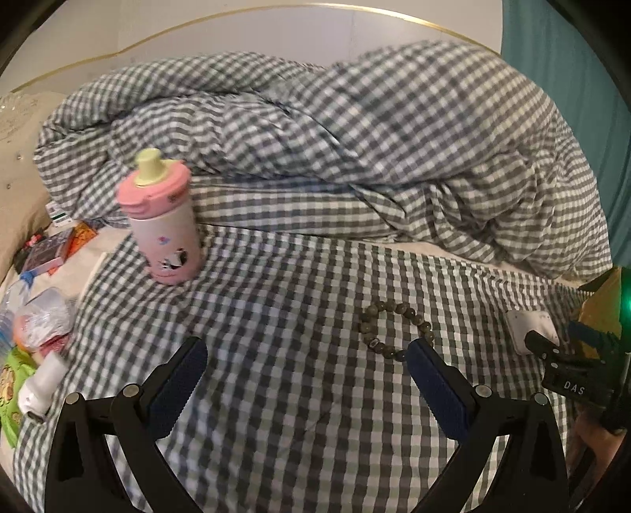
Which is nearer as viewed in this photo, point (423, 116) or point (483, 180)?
point (423, 116)

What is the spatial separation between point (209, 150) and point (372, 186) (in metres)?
0.22

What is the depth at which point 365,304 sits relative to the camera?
0.853ft

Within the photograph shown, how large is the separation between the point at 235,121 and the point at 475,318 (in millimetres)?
381

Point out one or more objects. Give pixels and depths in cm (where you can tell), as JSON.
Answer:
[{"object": "bead bracelet", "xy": [396, 330]}, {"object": "snack pack", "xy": [11, 379]}, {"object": "checked bed cover", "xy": [276, 394], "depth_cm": 18.6}, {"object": "pink bottle", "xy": [162, 223], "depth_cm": 21.4}, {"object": "white tube", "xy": [41, 384]}]

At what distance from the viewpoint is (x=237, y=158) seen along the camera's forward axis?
26.6 centimetres

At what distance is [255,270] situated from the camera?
0.958 ft

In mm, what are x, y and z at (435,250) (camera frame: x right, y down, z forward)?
(197, -30, 333)

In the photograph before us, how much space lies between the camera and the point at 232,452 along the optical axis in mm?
145

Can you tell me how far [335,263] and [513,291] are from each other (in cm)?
28.7

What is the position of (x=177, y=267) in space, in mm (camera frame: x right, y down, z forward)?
(-154, -4, 263)

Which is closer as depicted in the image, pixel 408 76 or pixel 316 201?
pixel 408 76

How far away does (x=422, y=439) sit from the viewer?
153 mm

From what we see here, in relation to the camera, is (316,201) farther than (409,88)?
Yes

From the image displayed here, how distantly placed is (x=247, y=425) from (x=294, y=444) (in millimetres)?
40

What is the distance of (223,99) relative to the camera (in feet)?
0.91

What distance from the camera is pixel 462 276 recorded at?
0.28 m

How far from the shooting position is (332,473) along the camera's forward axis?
0.452 feet
